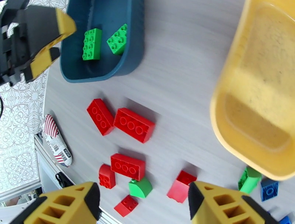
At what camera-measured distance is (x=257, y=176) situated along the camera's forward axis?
0.162 m

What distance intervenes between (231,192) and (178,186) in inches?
6.26

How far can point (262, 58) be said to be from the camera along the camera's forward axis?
154 millimetres

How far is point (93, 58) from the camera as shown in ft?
0.868

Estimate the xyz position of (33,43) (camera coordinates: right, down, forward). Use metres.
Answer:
(-0.105, -0.066, 0.101)

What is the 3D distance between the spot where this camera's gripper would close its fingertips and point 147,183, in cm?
19.2

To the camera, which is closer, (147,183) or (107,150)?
(147,183)

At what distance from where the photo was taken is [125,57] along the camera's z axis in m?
0.185

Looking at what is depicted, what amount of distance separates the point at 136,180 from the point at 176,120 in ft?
0.423

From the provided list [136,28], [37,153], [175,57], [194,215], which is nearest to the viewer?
[194,215]

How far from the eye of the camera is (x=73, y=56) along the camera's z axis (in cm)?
27.4

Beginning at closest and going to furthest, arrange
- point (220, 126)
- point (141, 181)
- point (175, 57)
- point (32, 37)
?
point (32, 37), point (220, 126), point (175, 57), point (141, 181)

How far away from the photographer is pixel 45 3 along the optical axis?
30.2cm

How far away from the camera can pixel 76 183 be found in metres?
0.395

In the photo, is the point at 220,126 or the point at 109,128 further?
the point at 109,128

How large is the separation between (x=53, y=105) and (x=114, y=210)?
0.337 m

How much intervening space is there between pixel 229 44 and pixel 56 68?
1.348 ft

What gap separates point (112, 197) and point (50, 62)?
0.319 metres

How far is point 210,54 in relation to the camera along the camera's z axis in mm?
193

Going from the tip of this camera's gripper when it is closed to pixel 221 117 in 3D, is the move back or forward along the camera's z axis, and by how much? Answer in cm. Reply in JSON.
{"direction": "forward", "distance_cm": 8.5}

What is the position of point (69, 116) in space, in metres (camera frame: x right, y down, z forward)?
(-0.193, 0.004, 0.355)

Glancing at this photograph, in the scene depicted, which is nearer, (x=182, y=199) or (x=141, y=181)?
(x=182, y=199)

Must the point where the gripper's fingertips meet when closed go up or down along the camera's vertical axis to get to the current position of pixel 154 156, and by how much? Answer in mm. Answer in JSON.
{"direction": "down", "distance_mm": 24}

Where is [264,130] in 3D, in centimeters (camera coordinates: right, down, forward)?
(16.5, 2.3, 16.7)

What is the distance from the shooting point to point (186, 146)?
0.231m

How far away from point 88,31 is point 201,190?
31.5 cm

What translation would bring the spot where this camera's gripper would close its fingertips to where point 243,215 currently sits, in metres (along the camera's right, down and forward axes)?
(0.041, -0.004, -0.044)
